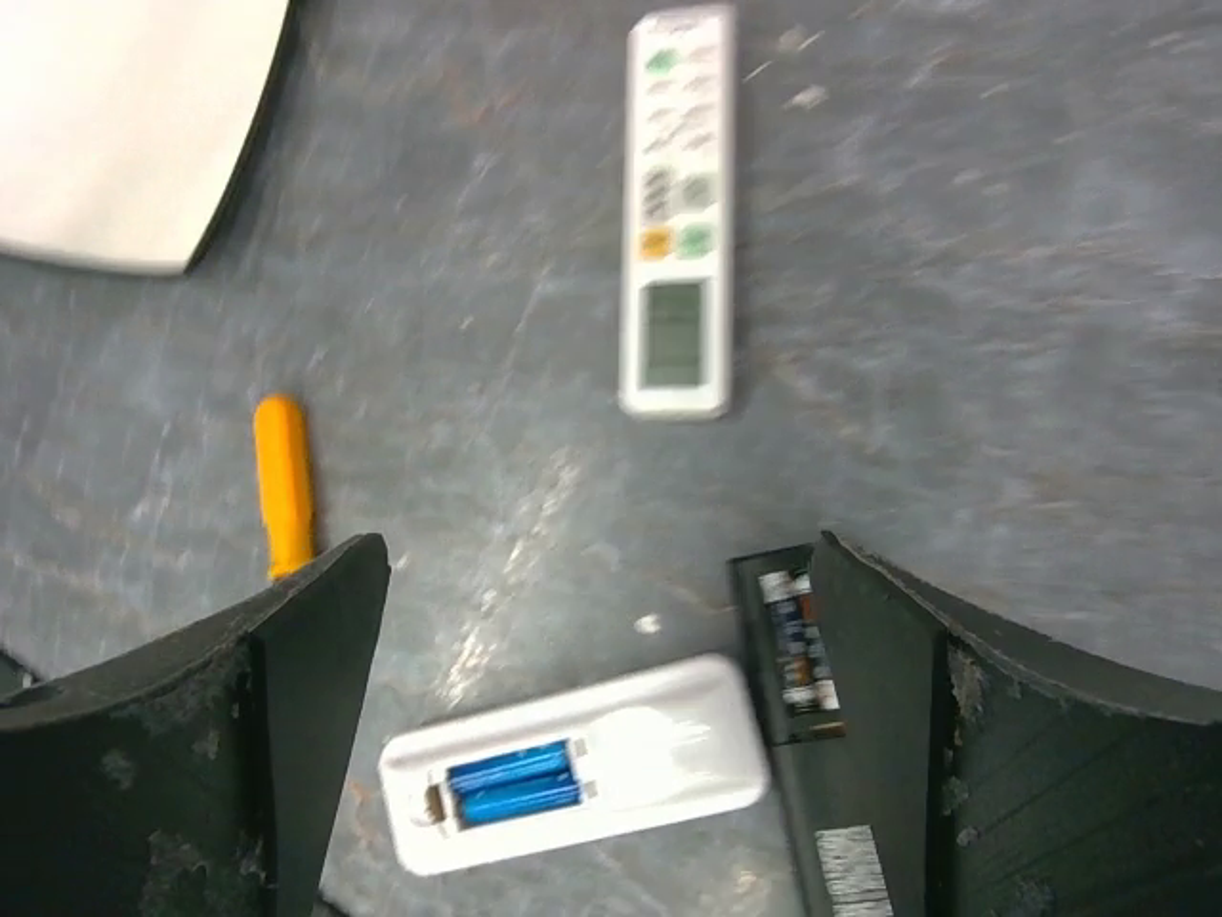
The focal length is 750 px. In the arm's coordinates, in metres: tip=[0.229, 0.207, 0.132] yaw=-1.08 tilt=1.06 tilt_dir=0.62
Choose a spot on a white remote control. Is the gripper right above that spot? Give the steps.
White remote control: pixel (676, 314)
Going straight down, the gripper lands at: (680, 564)
Gap right in the picture ≈ 0.005 m
Gap up in the picture ≈ 0.085 m
Picture right, in the arm's axes = (cos(yaw), sin(yaw)) = (cos(-1.08), sin(-1.08)) = (0.471, -0.882)
Picture up, in the arm's axes = (-sin(yaw), cos(yaw)) = (0.882, 0.471)
Move = gap right × picture right + gap up × picture up = 0.005 × (0.471, -0.882) + 0.085 × (0.882, 0.471) = (0.077, 0.036) m
New position = tip + move = (0.229, 0.207) + (0.077, 0.036) = (0.306, 0.243) m
Length of the move = √(0.077² + 0.036²) = 0.085 m
Lined up (within 0.02 m)? 0.085 ≥ 0.02, so no
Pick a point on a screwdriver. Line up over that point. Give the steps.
Screwdriver: pixel (281, 453)
Going straight down, the gripper lands at: (680, 564)
Gap right in the picture ≈ -0.154 m
Gap up in the picture ≈ 0.046 m
Picture right, in the arm's axes = (cos(yaw), sin(yaw)) = (cos(-1.08), sin(-1.08)) = (0.471, -0.882)
Picture up, in the arm's axes = (-sin(yaw), cos(yaw)) = (0.882, 0.471)
Move = gap right × picture right + gap up × picture up = -0.154 × (0.471, -0.882) + 0.046 × (0.882, 0.471) = (-0.032, 0.157) m
New position = tip + move = (0.229, 0.207) + (-0.032, 0.157) = (0.197, 0.364) m
Length of the move = √((-0.032)² + 0.157²) = 0.160 m
Lined up to begin with (within 0.02 m)? 0.160 ≥ 0.02, so no
